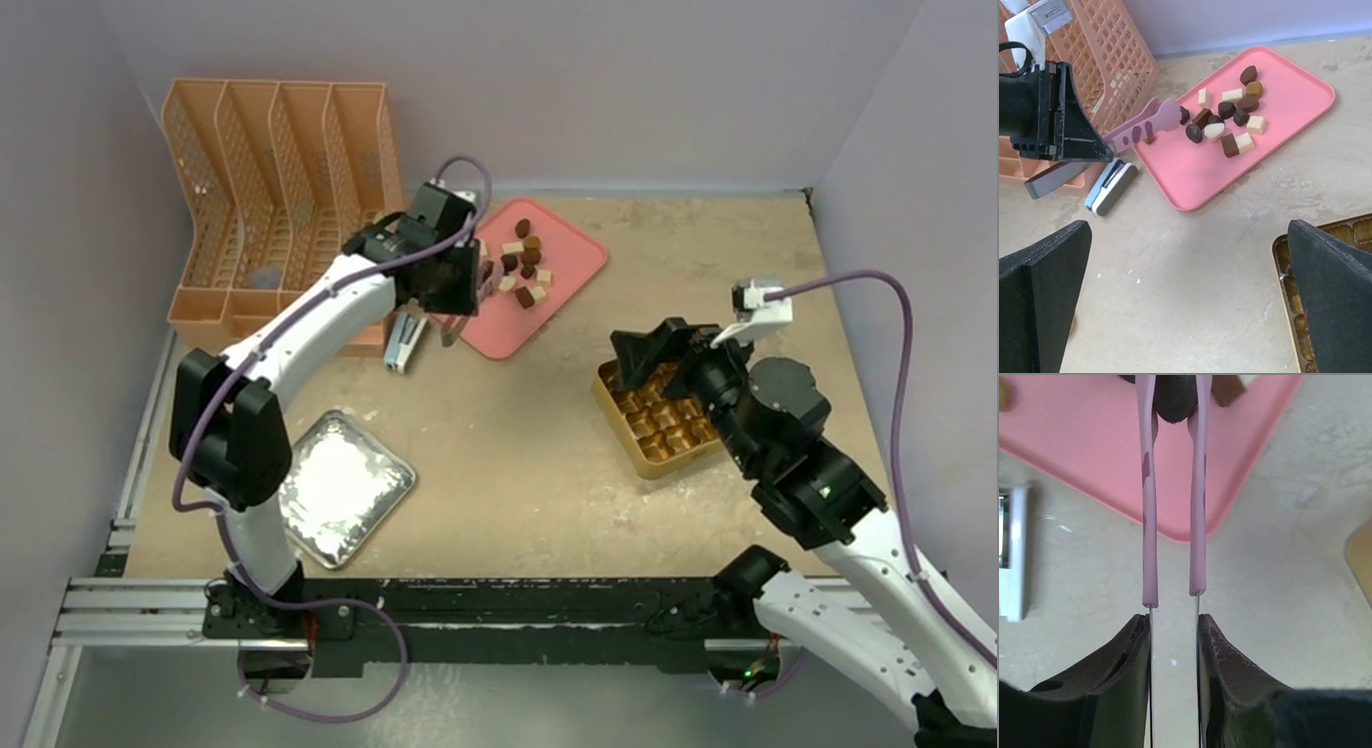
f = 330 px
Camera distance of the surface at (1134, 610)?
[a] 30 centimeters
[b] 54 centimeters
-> a
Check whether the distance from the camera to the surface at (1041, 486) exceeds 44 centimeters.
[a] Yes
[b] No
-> b
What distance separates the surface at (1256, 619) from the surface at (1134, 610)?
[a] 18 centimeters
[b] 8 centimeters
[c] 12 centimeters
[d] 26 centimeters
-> c
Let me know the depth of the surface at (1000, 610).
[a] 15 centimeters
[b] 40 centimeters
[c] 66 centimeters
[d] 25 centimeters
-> d
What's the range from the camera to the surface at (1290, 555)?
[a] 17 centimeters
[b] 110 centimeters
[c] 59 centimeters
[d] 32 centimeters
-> d
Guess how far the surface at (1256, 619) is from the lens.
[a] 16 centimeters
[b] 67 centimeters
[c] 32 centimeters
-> c
